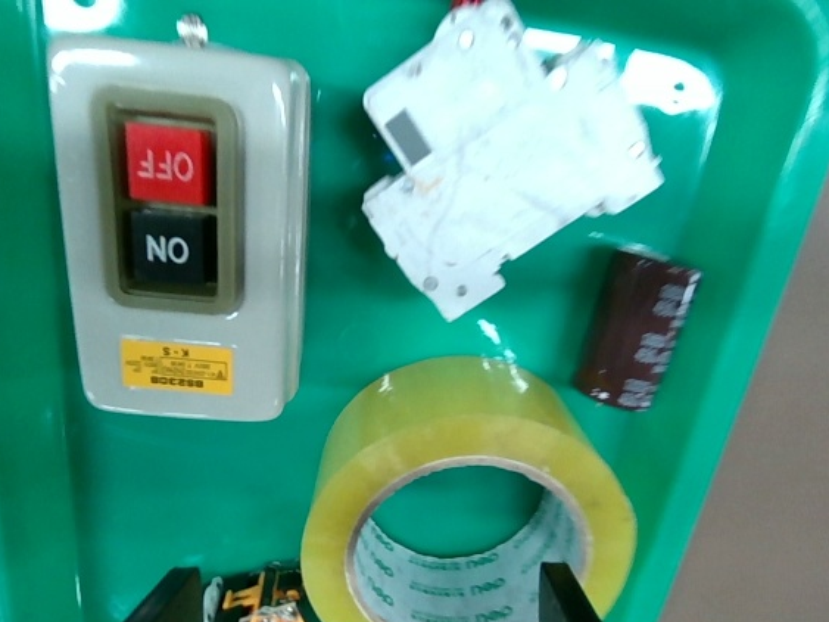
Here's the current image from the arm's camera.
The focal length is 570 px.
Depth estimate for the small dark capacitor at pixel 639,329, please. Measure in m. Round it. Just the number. 0.18
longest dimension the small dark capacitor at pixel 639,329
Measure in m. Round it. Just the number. 0.05
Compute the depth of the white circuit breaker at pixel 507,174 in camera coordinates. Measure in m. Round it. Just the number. 0.16
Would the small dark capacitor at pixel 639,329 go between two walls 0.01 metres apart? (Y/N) N.
